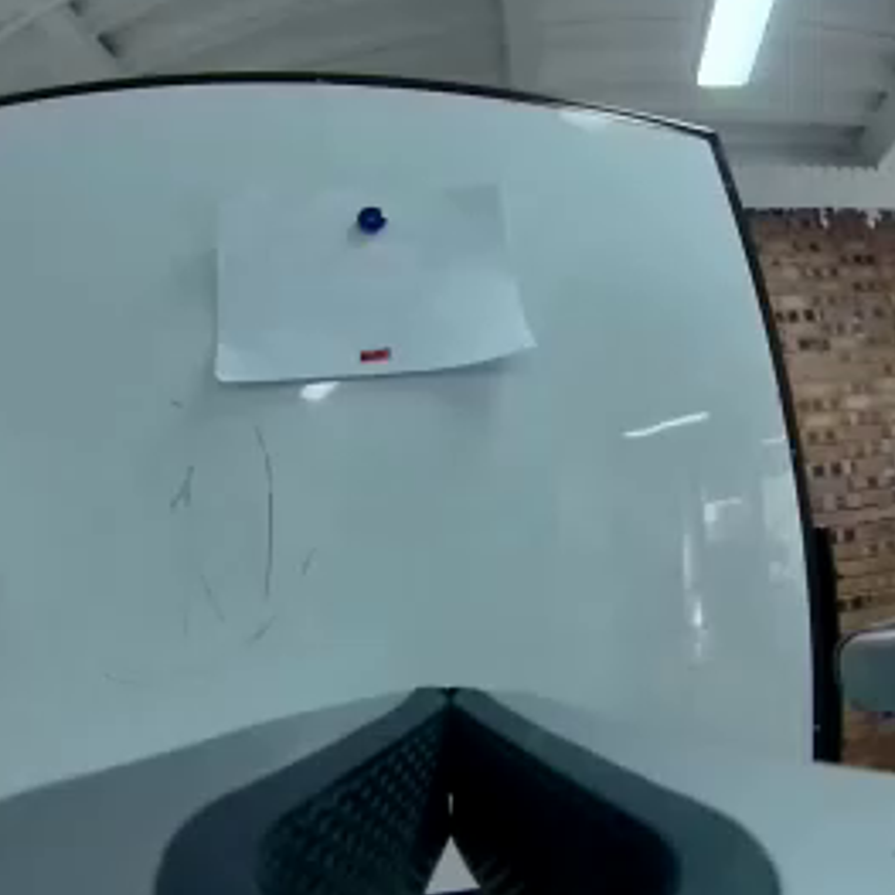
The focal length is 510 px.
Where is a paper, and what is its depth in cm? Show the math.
Position in the image: (318, 297)
Endpoints: (218, 290), (511, 275)
Size in pixels = √((511 - 218)² + (290 - 275)²) = 293 px
Physical size ≈ 28.6 cm
Distance = focal length · physical size / size in pixels = 510 · 28.6 / 293 = 49.8 cm
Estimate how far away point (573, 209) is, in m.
0.550
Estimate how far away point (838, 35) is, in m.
1.393
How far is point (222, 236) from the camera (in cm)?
46.2
